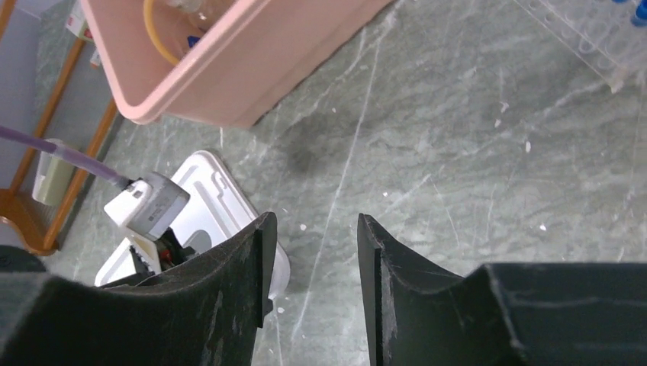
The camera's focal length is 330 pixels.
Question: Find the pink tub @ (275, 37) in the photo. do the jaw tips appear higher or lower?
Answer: Lower.

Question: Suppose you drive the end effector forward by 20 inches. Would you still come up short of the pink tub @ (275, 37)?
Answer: No.

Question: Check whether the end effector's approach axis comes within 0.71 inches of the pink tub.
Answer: No.

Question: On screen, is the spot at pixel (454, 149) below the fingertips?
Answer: No.

